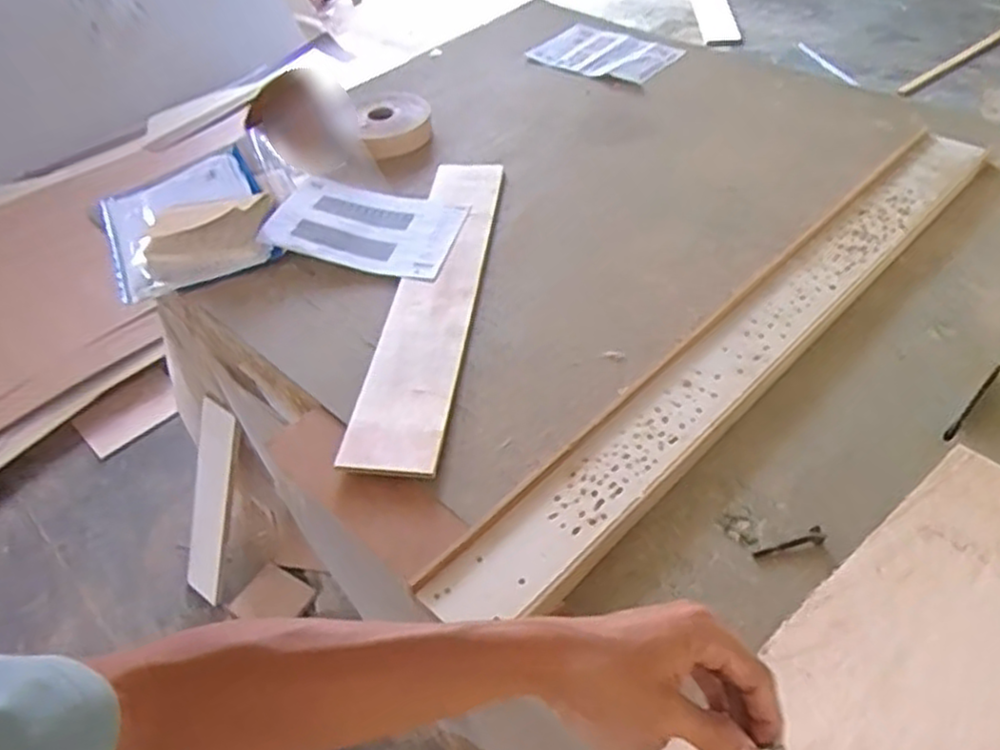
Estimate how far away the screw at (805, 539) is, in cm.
75.1
